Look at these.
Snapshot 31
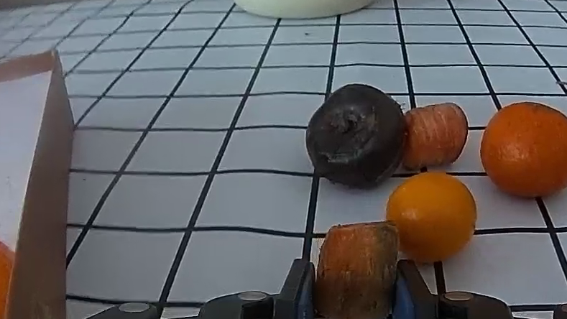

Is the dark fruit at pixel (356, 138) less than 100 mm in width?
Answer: Yes
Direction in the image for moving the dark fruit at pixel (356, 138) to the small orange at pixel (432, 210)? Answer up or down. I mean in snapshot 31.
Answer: down
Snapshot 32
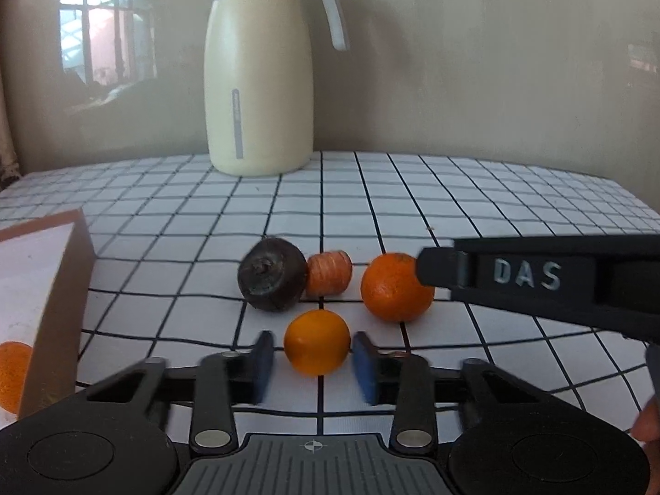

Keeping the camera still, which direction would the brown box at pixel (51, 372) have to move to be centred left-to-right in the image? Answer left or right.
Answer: right
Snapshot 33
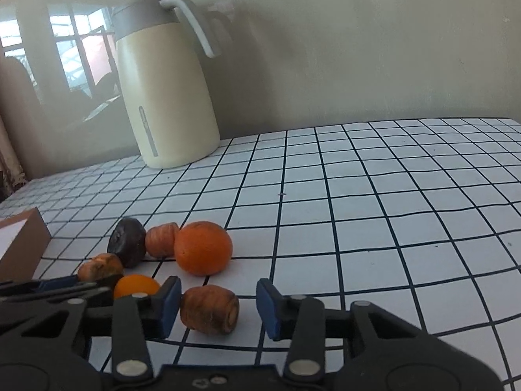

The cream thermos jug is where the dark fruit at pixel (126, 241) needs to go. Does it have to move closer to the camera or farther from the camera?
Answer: farther
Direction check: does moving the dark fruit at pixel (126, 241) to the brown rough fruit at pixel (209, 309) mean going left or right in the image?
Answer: right
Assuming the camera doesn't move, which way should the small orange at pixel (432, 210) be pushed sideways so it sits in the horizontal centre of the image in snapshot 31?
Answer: left
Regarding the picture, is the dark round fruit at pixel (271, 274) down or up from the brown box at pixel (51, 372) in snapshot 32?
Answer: up
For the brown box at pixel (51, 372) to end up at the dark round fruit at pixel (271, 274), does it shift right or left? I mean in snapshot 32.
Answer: right
